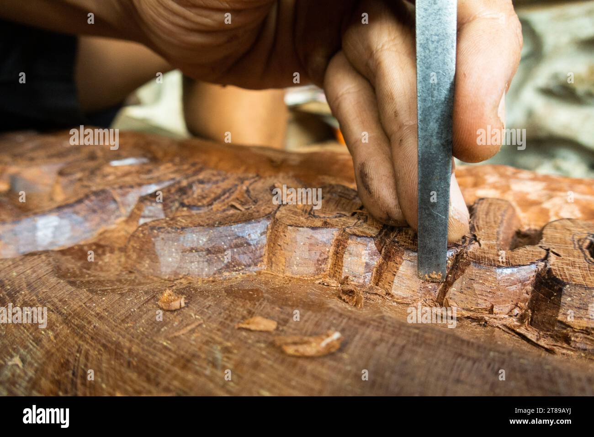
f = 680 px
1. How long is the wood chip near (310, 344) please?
I'd put the wood chip near (310, 344) at 2.5 cm.
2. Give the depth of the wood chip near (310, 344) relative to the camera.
About 25.5 cm from the camera.
